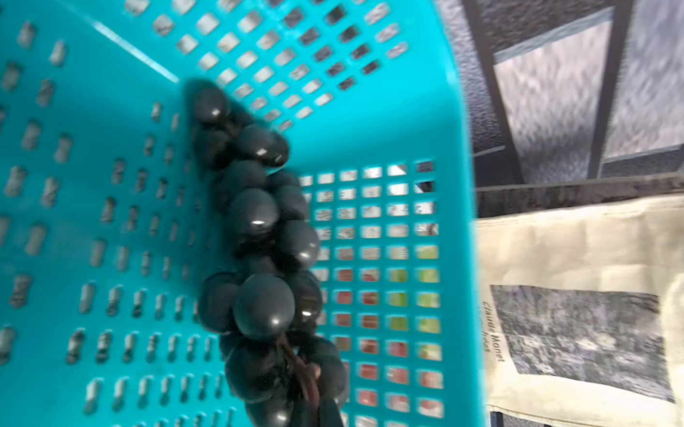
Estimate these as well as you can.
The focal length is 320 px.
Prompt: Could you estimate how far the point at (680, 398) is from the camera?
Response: approx. 40.8cm

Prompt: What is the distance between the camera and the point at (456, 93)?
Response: approx. 17.1cm

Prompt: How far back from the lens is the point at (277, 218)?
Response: approx. 13.8cm

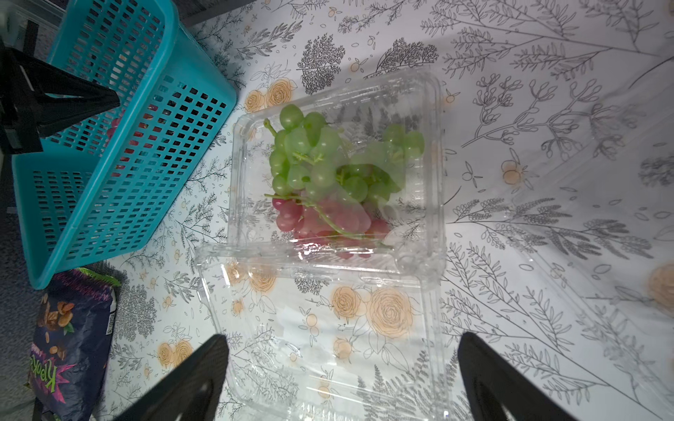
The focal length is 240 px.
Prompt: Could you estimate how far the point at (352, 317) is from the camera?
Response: approx. 21.9cm

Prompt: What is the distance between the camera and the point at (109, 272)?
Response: approx. 41.5cm

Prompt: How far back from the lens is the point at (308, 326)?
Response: approx. 23.8cm

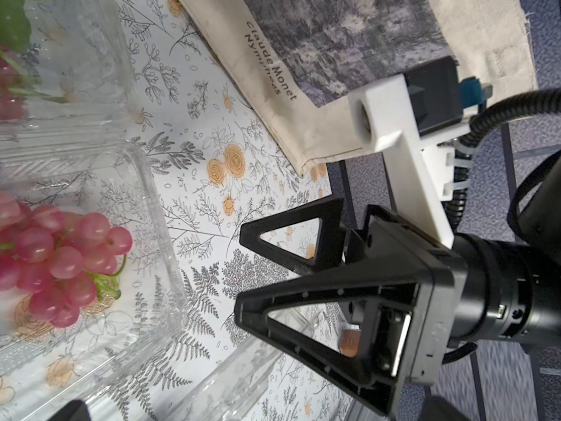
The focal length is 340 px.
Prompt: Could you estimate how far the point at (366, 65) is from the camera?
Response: approx. 37.8cm

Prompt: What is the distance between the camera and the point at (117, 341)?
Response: approx. 24.8cm

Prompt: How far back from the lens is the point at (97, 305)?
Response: approx. 23.7cm

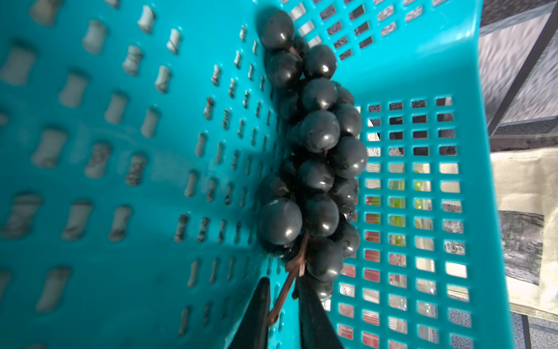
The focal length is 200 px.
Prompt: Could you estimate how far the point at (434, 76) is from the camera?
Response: approx. 13.3cm

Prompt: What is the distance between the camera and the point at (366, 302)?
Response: approx. 11.4cm

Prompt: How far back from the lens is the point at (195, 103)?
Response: approx. 7.9cm

